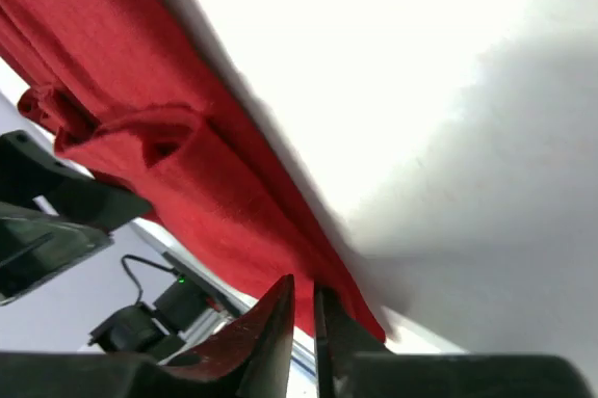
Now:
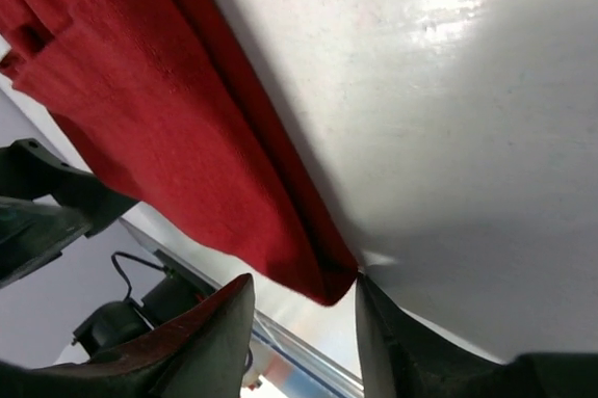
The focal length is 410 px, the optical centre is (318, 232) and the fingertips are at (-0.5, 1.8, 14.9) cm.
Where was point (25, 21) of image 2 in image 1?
[55, 86]
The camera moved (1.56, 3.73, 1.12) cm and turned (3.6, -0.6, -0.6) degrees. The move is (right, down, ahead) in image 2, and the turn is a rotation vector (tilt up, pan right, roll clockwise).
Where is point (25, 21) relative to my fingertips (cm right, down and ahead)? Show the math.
Match in image 1: (55, 86)
Lens distortion: small
Corrected for the turn = (55, 86) rotated by (-3.6, 0.6, 0.6) degrees = (68, 113)
Shift in y = 113 - 21 = 92 px
Pixels from centre = 113 - 232 = -119 px
Depth = (focal length * move down - pixels from centre * move ahead) / shift = (410 * 3.73 - (-119) * 1.12) / 92 = (1529.3 - (-133.28)) / 92 = 1662.58 / 92 = 18.1 cm
Right of the camera ~ -13.1 cm
Down from the camera ~ -9.5 cm
Offset = (right, down, depth) - fingertips = (-13.1, -9.5, 18.1) - (-0.5, 1.8, 14.9) = (-12.6, -11.3, 3.2) cm
If I closed now, would that point be between the fingertips? no
